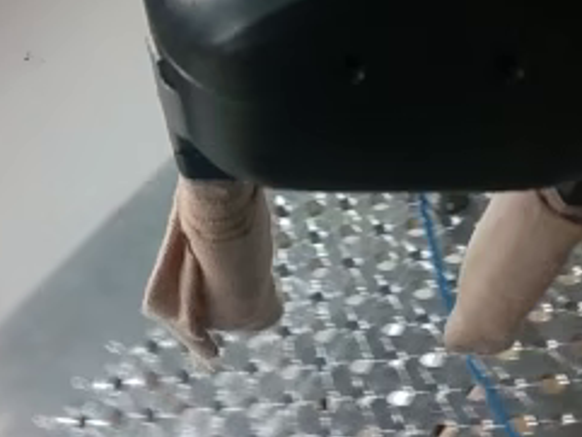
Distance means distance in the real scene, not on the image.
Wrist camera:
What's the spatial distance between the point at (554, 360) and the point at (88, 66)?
1.218 m
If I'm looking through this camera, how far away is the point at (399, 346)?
0.284 m
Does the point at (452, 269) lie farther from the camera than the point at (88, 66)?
no
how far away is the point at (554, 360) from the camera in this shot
0.269 m
